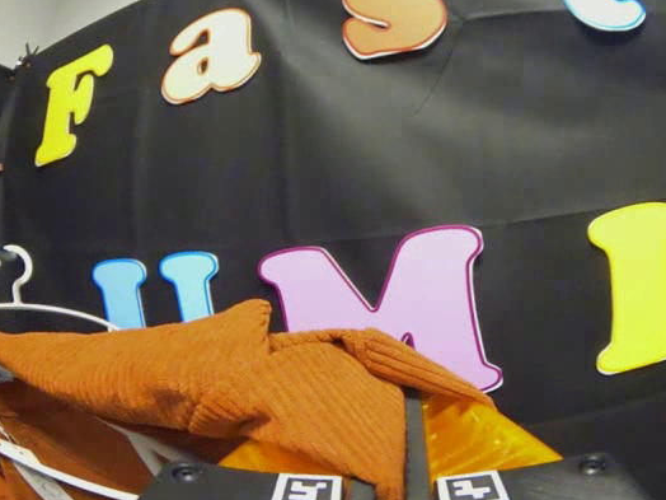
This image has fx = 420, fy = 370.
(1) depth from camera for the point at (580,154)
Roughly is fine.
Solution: Roughly 19 in
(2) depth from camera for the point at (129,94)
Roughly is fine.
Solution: Roughly 30 in
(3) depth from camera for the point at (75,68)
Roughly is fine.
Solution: Roughly 32 in
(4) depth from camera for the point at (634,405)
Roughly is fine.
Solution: Roughly 18 in
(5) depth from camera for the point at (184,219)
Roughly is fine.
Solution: Roughly 27 in
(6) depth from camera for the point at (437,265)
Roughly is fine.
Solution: Roughly 22 in
